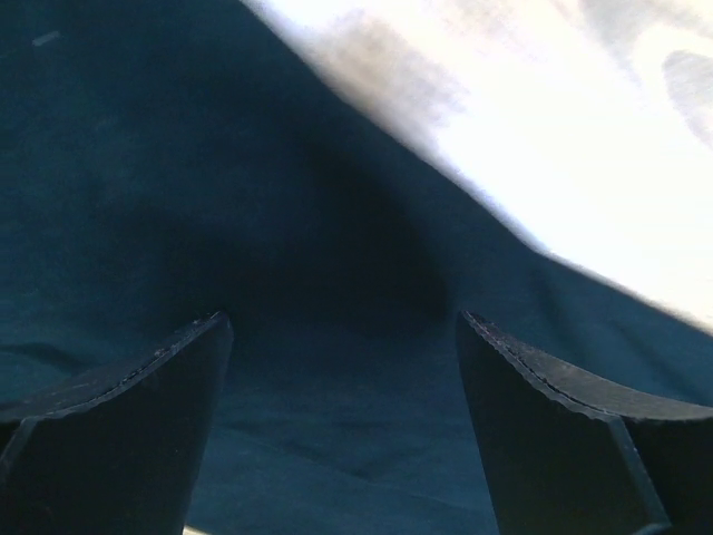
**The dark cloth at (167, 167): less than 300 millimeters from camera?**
yes

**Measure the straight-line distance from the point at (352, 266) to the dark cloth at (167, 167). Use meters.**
Around 0.066 meters, point to point.

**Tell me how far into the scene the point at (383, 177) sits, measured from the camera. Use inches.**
It's roughly 5.5 inches from the lens.

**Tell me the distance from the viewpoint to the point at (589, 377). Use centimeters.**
Approximately 8.9 centimeters.

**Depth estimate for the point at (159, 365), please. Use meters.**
Looks like 0.100 meters.

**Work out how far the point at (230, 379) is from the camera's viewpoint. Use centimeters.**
Looks like 16.4 centimeters.

